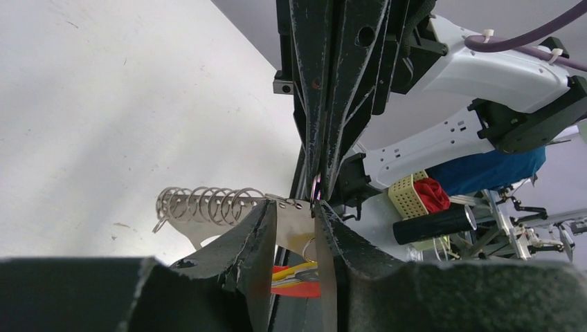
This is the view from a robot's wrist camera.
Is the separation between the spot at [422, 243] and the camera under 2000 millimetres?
yes
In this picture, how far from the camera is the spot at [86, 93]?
363 millimetres
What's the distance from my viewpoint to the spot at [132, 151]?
381 millimetres
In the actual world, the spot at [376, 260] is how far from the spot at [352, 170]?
504 millimetres
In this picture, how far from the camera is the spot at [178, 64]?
495 millimetres
